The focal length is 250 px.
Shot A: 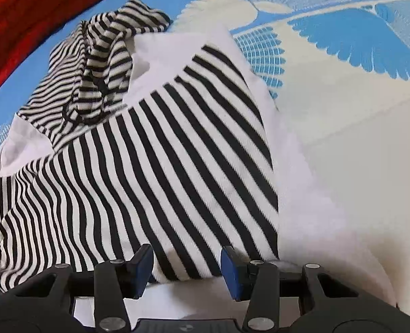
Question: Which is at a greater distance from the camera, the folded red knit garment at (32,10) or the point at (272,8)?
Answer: the folded red knit garment at (32,10)

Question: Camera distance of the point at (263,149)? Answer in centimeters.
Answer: about 18.9 cm

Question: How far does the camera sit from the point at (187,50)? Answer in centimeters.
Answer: about 26.0 cm

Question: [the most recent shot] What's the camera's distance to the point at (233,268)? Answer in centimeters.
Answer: about 9.8 cm

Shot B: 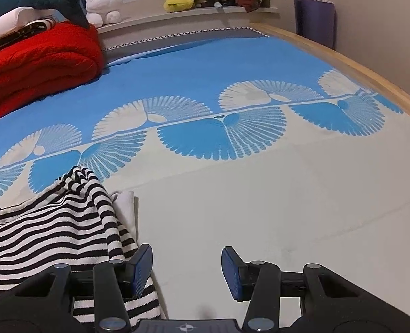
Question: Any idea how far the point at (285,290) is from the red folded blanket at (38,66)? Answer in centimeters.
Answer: about 94.7 cm

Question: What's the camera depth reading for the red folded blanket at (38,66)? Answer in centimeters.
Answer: about 68.6 cm

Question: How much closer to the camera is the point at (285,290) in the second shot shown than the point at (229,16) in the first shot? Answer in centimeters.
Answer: 22.2 cm

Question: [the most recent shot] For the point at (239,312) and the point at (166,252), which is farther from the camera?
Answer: the point at (166,252)

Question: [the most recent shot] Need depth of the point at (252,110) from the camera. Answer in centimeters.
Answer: about 54.1 cm

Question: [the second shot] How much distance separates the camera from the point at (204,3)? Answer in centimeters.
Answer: about 121.9 cm

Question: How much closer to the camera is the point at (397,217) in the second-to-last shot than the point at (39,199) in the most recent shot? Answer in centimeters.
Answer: 17.7 cm

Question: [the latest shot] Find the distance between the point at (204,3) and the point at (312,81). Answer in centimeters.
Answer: about 94.5 cm

